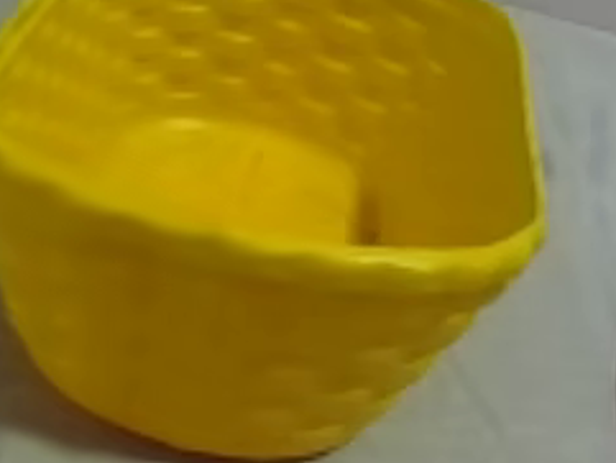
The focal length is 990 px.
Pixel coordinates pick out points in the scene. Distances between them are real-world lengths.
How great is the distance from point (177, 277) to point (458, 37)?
22.8cm

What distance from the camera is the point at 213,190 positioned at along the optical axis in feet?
1.500

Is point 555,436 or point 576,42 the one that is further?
point 576,42

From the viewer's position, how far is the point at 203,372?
300mm

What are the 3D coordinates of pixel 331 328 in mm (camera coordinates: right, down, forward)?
(7, 28, 284)

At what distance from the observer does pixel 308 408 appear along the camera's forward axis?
31.8cm

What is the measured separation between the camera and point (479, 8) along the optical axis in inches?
17.14

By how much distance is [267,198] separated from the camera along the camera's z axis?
0.461m

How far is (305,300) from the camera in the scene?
273 mm

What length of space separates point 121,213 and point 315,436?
0.400 ft

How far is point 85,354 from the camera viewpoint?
309mm

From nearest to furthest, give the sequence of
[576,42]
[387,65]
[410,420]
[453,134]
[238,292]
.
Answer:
[238,292] < [410,420] < [453,134] < [387,65] < [576,42]

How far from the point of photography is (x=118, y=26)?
0.440m

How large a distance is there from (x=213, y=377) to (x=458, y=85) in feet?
0.667

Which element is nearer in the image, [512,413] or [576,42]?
[512,413]

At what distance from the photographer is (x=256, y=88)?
0.487m

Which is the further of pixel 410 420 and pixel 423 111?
pixel 423 111

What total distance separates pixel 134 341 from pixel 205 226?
56 mm

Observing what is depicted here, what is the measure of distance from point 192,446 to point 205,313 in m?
0.077

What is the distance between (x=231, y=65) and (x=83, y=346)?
0.212 m

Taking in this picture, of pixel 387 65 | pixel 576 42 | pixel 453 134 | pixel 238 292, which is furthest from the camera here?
pixel 576 42

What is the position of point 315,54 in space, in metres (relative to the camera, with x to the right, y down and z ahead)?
(0.004, -0.086, 0.478)

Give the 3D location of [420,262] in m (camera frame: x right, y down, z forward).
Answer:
(0.031, 0.008, 0.271)
